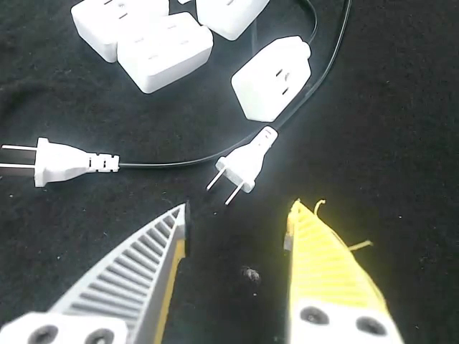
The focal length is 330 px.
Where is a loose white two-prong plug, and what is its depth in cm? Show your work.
Location: (244, 167)
Opposite edges: (226, 155), (260, 171)
Size in the image = sqrt((260 - 226)^2 + (171 - 155)^2) = 38 px
Real size ≈ 2.0 cm
Depth = focal length * real size / size in the image = 330 * 2.0 / 38 = 17.4 cm
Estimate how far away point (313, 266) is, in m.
0.093
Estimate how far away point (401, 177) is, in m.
0.206
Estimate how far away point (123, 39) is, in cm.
17.7
